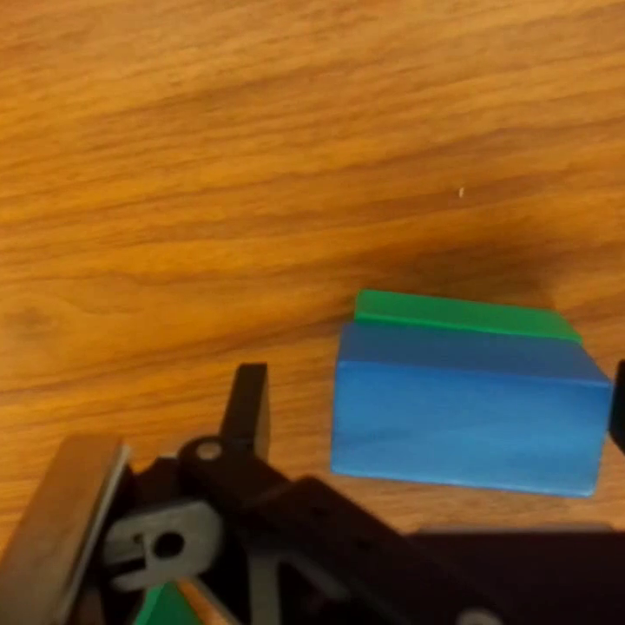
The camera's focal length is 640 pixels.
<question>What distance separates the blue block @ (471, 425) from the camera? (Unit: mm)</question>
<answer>153 millimetres</answer>
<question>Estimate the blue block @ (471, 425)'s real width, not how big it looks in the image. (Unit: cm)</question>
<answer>4.0 centimetres</answer>
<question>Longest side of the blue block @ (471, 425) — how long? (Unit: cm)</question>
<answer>6.4 centimetres</answer>
